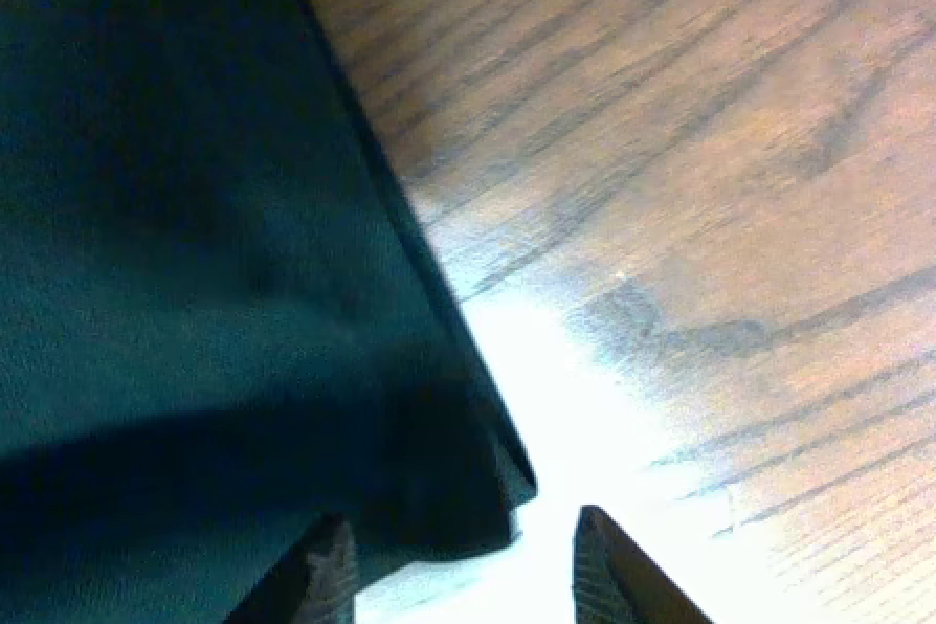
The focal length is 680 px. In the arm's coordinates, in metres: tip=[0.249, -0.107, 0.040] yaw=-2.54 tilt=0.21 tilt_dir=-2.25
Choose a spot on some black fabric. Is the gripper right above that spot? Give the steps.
Black fabric: at (141, 363)
Going straight down, the gripper lands at: (408, 389)
Offset right in the image ≈ -0.051 m
Offset up in the image ≈ 0.010 m
Image right, in the arm's axes = (cos(yaw), sin(yaw)) = (cos(-2.54), sin(-2.54)) = (-0.824, -0.566)
Image up, in the arm's axes = (-sin(yaw), cos(yaw)) = (0.566, -0.824)
Move = offset right * image right + offset up * image up = -0.051 * (-0.824, -0.566) + 0.010 * (0.566, -0.824) = (0.048, 0.021) m
Target = tip + move = (0.249, -0.107) + (0.048, 0.021) = (0.297, -0.086) m
Distance to move = sqrt(0.048^2 + 0.021^2) = 0.052 m
Lined up (within 0.02 m)? 0.052 >= 0.02, so no
